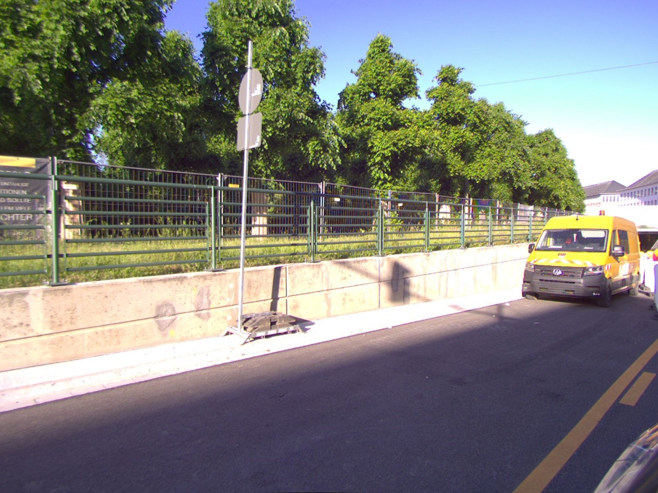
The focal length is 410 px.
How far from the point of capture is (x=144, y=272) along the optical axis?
5.88 m

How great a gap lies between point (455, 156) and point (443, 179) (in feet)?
5.52

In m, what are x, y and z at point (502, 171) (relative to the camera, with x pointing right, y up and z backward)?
(11.99, 5.00, -28.61)

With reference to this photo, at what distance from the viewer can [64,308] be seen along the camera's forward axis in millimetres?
4503

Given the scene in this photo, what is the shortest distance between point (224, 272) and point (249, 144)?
180cm

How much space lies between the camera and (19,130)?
50.4 ft

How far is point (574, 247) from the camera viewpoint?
37.4ft

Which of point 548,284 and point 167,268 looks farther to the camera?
point 548,284

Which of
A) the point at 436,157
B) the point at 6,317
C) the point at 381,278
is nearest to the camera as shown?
the point at 6,317

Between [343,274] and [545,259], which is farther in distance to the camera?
[545,259]

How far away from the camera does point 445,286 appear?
10.5 m

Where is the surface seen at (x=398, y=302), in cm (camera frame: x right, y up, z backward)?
(152, -119, -904)

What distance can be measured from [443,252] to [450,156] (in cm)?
1512

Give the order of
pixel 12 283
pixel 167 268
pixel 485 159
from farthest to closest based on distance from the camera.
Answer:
pixel 485 159, pixel 167 268, pixel 12 283

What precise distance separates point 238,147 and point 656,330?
26.0 feet

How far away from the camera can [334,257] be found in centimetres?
859

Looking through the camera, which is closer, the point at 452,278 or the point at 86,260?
the point at 86,260

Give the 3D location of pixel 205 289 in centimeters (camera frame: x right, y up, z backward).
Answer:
(-175, -58, -572)

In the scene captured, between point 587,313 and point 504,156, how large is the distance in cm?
1829

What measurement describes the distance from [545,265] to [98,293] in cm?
1082

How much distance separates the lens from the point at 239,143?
19.0 ft

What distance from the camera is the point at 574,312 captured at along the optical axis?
9477mm

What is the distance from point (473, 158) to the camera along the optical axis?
87.1 ft
